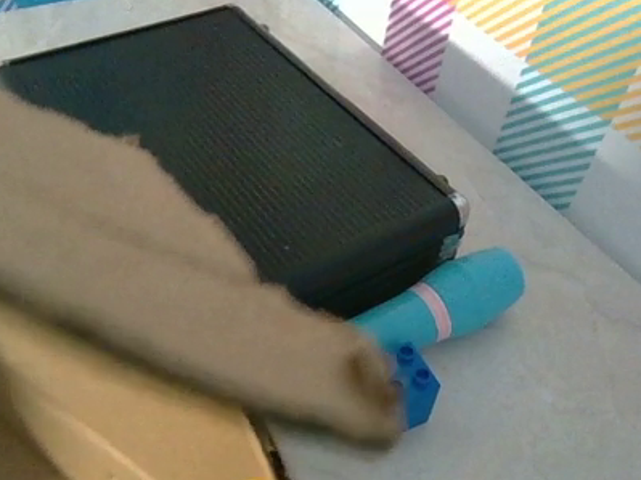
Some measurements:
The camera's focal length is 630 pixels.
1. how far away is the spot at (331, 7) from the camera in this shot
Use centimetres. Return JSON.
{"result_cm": 70.3}
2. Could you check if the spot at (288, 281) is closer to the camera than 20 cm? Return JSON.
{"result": false}
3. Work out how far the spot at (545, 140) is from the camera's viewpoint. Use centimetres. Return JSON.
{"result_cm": 48.3}
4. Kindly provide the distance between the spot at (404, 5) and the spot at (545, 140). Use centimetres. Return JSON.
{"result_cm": 19.9}
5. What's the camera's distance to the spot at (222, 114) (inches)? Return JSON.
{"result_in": 17.0}
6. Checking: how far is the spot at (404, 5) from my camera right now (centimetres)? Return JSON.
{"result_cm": 59.1}
